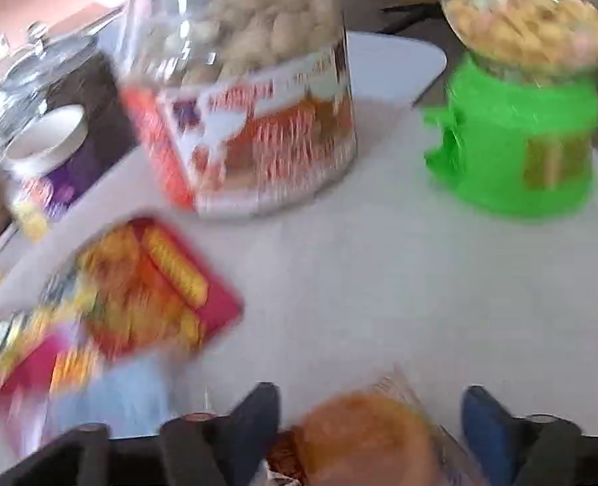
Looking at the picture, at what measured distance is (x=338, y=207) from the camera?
0.817 ft

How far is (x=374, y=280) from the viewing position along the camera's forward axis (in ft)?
0.693

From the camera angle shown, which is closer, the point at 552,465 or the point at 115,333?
the point at 552,465

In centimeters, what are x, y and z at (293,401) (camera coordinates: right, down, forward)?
(-0.3, 5.8, 17.8)

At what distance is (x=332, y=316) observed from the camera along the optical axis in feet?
0.663

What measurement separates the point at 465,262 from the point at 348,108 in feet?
0.336

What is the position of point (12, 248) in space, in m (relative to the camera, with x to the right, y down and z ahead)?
(-0.307, 0.000, 0.466)

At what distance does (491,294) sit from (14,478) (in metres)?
0.182

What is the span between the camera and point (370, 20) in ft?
5.635

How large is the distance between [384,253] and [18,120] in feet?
1.355

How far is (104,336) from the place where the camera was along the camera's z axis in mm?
202

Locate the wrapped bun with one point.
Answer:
(368, 461)

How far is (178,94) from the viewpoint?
208 millimetres

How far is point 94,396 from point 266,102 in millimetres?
140

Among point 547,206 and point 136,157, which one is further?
point 136,157

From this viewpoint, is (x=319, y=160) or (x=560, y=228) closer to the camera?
(x=560, y=228)

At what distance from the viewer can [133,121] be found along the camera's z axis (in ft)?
0.797

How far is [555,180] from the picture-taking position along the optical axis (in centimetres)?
20.9
